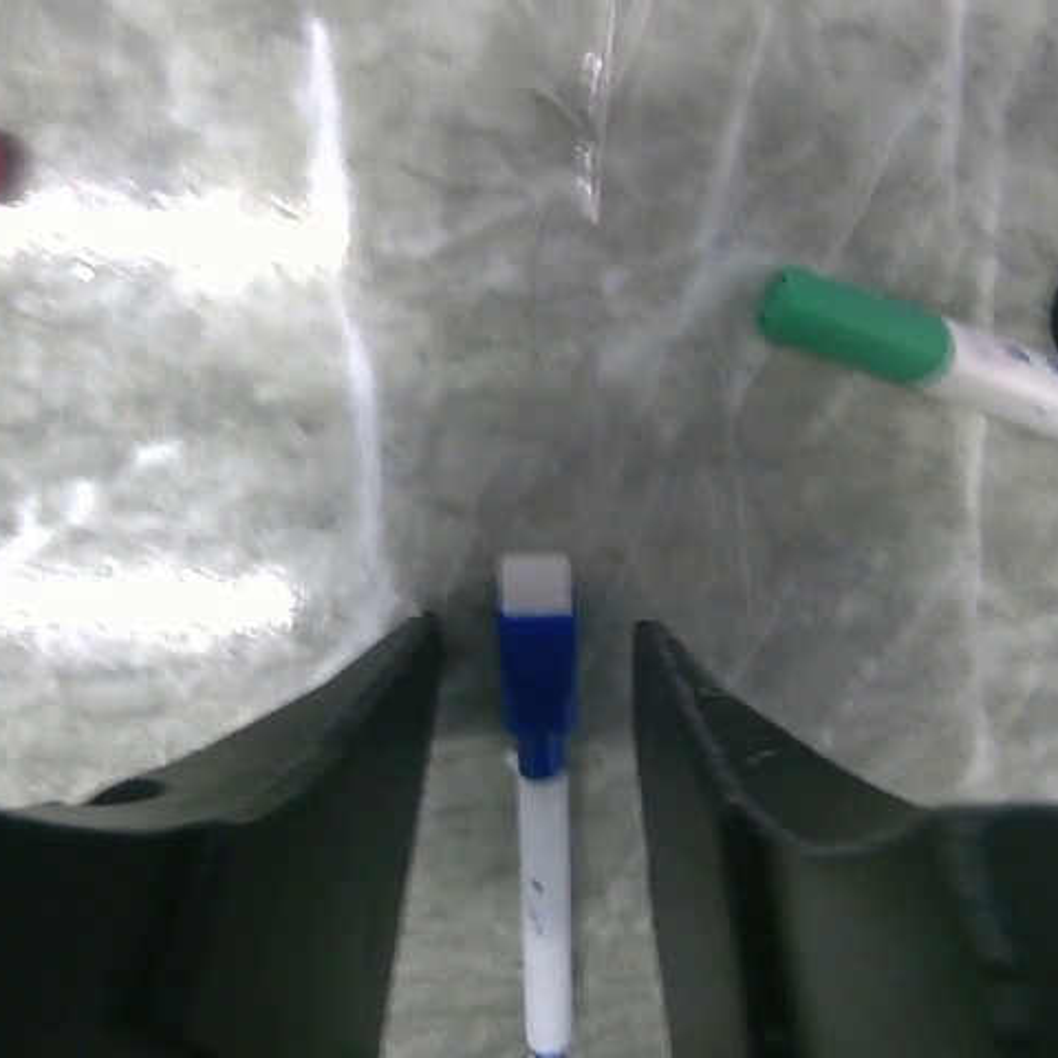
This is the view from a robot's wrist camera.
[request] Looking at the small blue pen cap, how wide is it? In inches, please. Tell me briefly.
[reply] I'd say 0.5 inches.
